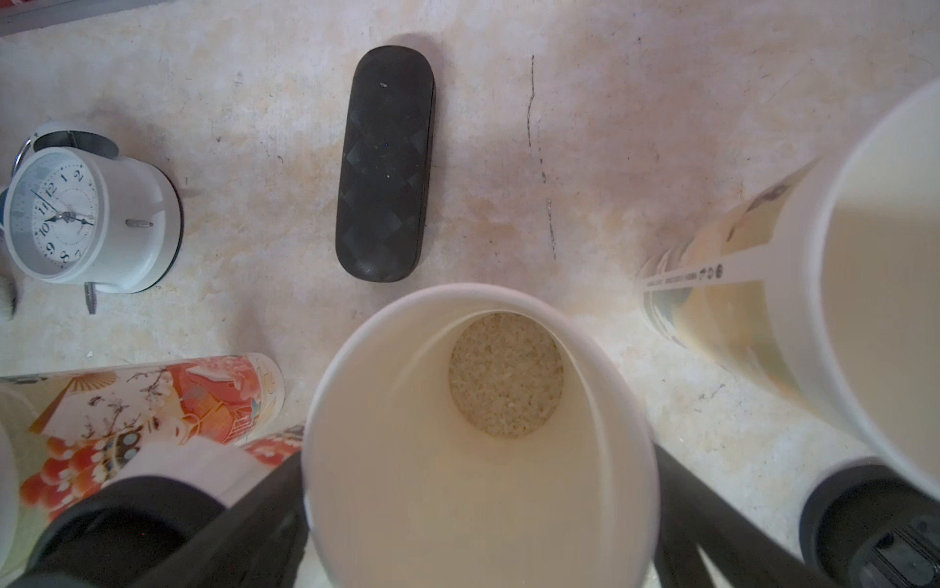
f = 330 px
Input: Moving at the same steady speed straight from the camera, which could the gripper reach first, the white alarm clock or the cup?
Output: The cup.
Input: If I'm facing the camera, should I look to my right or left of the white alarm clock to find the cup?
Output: Left.
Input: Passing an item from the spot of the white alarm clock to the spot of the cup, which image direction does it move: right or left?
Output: Right.
